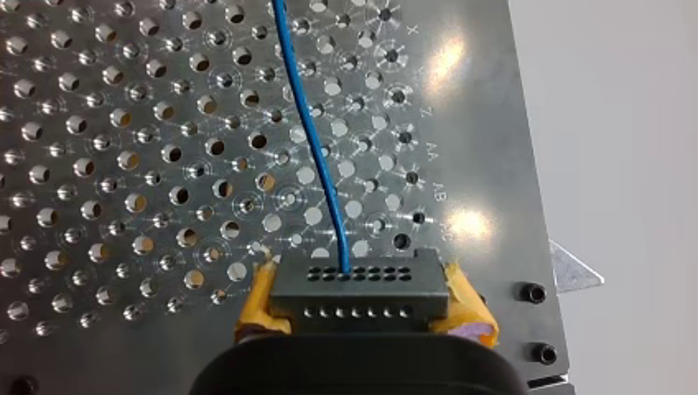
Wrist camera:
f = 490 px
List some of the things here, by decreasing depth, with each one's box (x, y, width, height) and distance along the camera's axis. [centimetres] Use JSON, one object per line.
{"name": "black screw", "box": [532, 344, 26, 21], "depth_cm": 24.3}
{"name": "black screw", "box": [520, 283, 27, 21], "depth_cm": 23.9}

